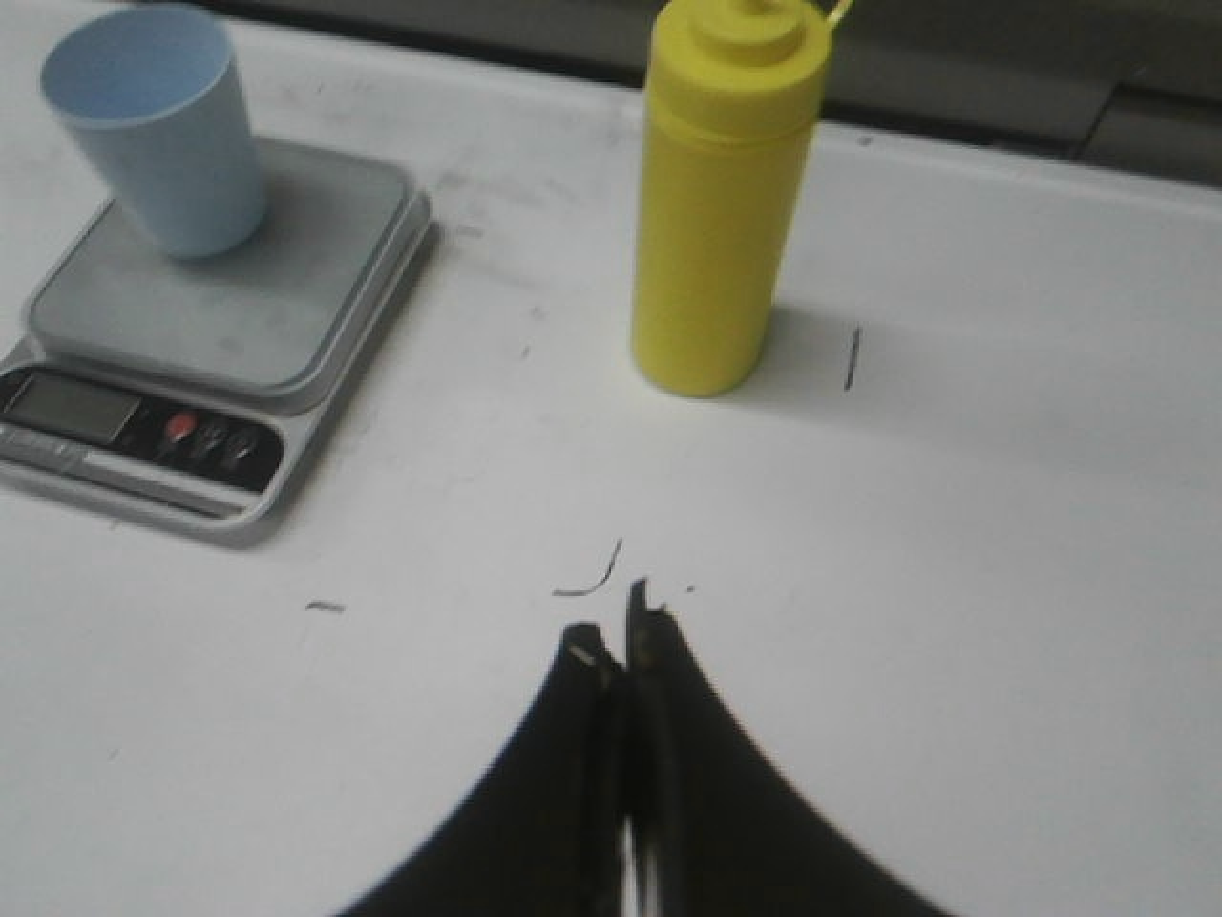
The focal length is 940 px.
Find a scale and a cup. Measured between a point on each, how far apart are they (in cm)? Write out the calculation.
Scale: pixel (212, 344), depth ≈ 40.8 cm
Cup: pixel (163, 125), depth ≈ 36.3 cm
Difference in the image plane ≈ 7.9 cm
Depth difference = 40.8 - 36.3 = 4.5 cm
Total distance = √(difference in the image plane² + depth difference²) = √(7.9² + 4.5²) = 9.1 cm
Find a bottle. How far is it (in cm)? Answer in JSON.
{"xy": [724, 191], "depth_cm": 33.2}
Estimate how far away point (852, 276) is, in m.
0.487
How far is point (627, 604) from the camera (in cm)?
38.3
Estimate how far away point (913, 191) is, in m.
0.522
